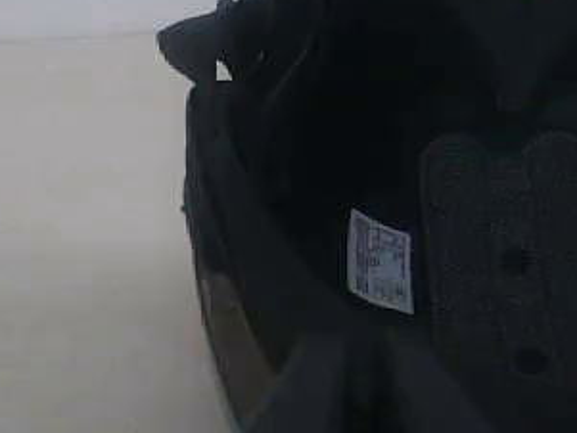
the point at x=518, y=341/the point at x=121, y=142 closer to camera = The point at x=518, y=341
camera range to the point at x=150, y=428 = 36.6 cm
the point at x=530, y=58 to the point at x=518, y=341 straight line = 11.9 cm
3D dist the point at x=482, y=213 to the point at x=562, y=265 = 4.0 cm
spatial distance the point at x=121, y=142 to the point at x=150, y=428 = 22.4 cm
